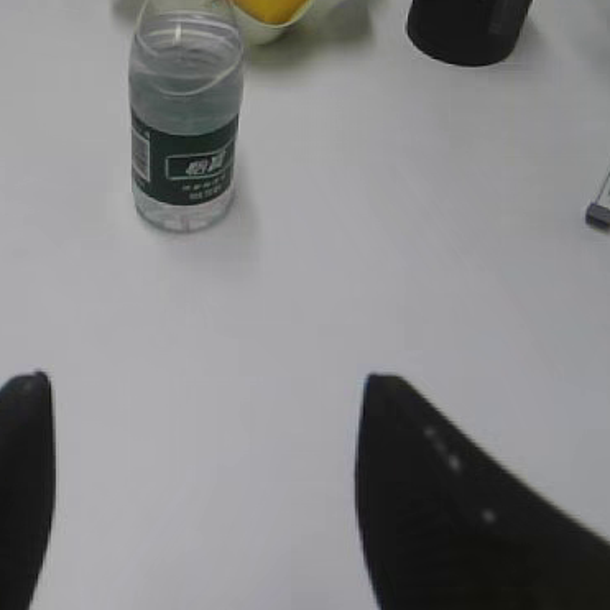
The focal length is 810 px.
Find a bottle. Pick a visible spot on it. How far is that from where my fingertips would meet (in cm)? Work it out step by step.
Where the fingertips would meet: at (204, 453), depth: about 12.0 cm
Bottle: at (188, 51), depth: about 37.9 cm
Forward = object depth - fingertip depth = 37.9 - 12.0 = 25.9 cm
Right of the fingertips: about -0.2 cm
Down from the fingertips: about -11.2 cm
Distance = sqrt(forward^2 + right^2 + down^2) = sqrt(25.9^2 + (-0.2)^2 + (-11.2)^2) = 28.2 cm
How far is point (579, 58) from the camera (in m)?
0.578
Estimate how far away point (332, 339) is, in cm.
41.5
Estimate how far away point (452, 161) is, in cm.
50.4
